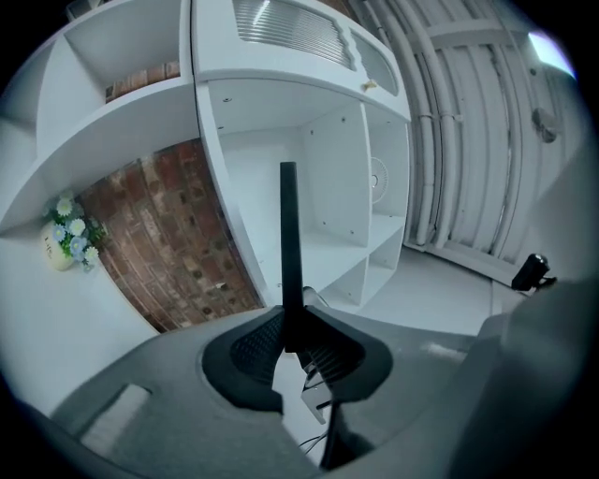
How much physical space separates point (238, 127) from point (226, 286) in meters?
0.549

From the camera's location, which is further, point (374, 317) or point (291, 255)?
point (374, 317)

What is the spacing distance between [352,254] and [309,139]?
397 millimetres

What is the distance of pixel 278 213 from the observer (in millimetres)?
480

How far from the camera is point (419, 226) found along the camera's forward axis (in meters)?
0.953

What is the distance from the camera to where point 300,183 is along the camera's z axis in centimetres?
49.0

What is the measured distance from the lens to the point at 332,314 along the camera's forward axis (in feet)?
0.302

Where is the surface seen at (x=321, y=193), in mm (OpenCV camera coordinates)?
(85, -159, 481)

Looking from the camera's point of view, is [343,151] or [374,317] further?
[374,317]

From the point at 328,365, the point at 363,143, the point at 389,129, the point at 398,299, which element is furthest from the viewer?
the point at 398,299

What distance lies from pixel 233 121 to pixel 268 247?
1.277 ft

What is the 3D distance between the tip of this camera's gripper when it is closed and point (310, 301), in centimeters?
6.4

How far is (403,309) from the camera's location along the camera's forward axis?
2.509 ft

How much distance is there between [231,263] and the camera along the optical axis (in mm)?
503

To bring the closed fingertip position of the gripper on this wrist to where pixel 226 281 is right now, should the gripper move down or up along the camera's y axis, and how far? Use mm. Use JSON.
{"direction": "down", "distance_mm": 117}

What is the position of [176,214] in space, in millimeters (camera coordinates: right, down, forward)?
(-376, -73, 359)

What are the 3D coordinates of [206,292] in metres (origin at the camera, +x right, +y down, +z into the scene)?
(-0.356, 0.213, 0.478)

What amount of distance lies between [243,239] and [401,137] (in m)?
0.657

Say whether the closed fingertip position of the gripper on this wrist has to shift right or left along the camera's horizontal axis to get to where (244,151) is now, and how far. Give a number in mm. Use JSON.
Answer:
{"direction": "left", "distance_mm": 162}

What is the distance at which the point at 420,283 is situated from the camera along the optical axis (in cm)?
88.9

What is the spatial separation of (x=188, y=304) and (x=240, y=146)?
60.0cm

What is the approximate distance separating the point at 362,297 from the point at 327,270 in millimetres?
271

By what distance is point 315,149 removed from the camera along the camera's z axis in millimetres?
413

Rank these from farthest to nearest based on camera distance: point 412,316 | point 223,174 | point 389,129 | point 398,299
point 398,299 → point 412,316 → point 389,129 → point 223,174

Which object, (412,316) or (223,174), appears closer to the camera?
(223,174)

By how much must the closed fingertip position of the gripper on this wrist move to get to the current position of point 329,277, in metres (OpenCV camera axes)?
(0.075, 0.047, 0.239)

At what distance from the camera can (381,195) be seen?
0.446m
